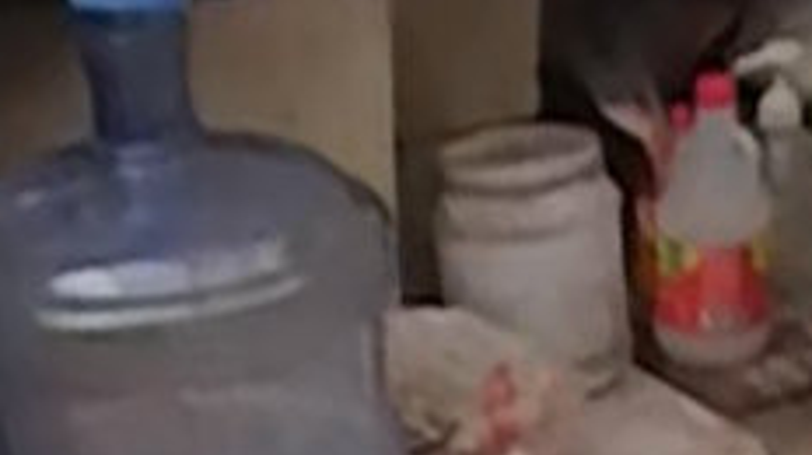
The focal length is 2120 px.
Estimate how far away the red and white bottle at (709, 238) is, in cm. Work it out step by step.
Opposite edges: (711, 70), (709, 368)
Real size ≈ 22.3 cm
Size in the image = √((711 - 709)² + (368 - 70)²) = 298 px
Distance = focal length × real size / size in the image = 2120 × 22.3 / 298 = 158.6 cm
